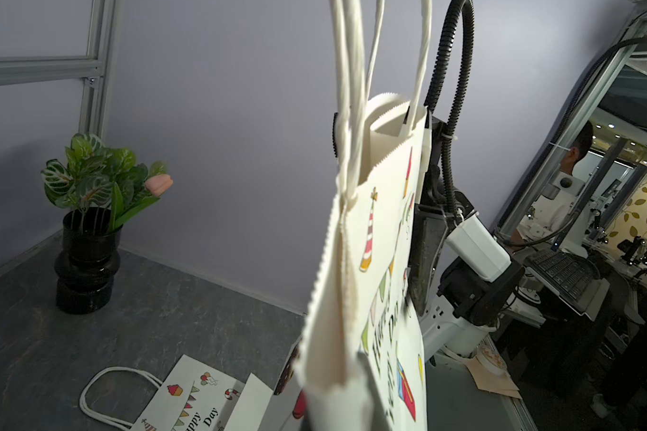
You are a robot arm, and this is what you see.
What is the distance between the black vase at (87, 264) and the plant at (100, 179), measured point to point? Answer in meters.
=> about 0.15 m
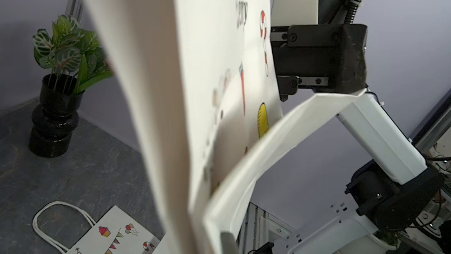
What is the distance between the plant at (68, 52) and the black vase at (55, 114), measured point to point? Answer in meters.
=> about 0.14 m
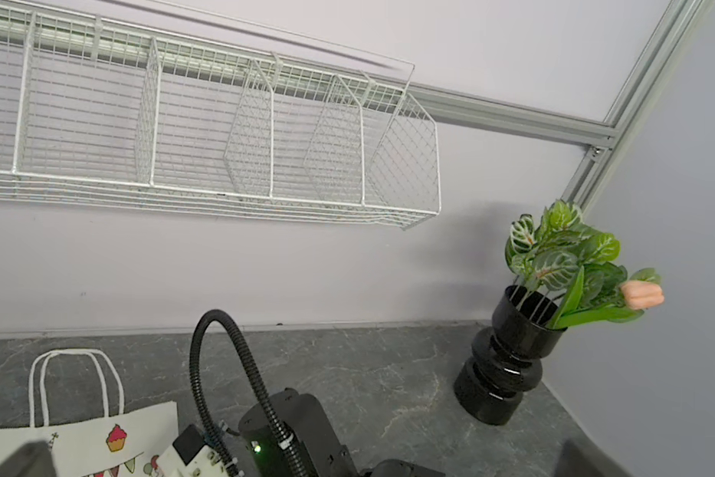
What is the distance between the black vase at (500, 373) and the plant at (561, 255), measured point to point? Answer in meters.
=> about 0.18 m
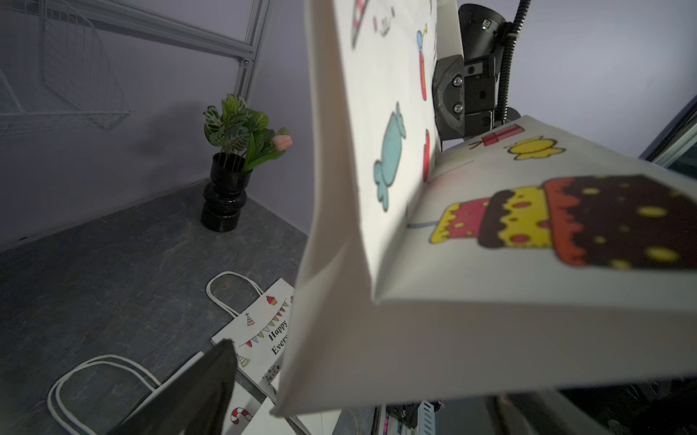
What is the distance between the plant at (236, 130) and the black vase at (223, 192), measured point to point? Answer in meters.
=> about 0.15 m
